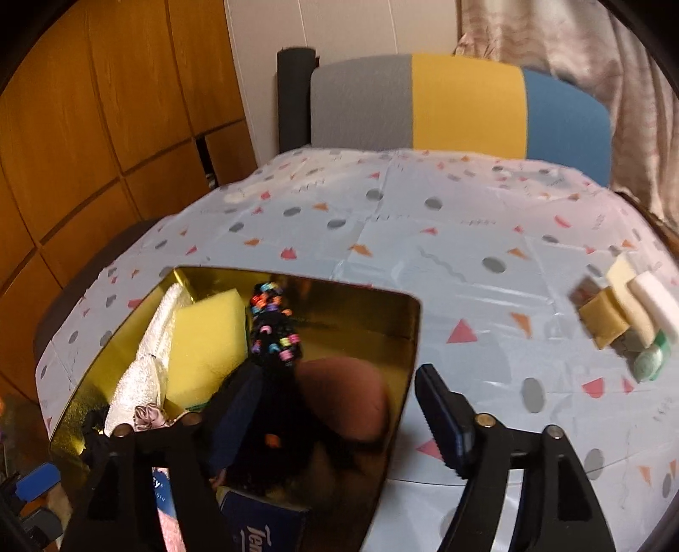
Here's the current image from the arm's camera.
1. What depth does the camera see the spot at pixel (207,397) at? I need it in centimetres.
Approximately 16.8 cm
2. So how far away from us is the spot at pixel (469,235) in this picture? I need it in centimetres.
Approximately 33.2 cm
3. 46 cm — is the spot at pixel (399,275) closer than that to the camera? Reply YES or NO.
YES
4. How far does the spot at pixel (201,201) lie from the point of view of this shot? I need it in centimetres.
Approximately 59.1 cm
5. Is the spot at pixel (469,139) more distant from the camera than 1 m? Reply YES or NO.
NO
